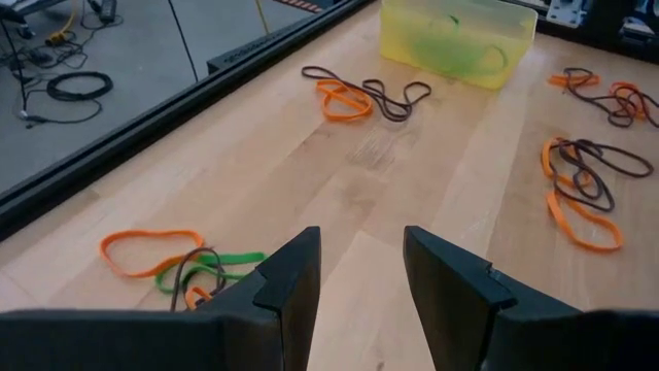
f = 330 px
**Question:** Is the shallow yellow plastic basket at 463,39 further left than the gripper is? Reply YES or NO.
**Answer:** NO

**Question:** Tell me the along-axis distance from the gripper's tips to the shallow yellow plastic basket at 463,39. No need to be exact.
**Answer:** It's 34 cm.

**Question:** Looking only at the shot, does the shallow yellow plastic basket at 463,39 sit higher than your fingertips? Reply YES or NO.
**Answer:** YES.

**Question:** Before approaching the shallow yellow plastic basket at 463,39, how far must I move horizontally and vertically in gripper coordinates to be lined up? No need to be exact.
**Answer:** Move the gripper 15 cm right and 9 cm up.

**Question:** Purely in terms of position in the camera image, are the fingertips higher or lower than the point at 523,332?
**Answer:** The fingertips are higher in the camera image.

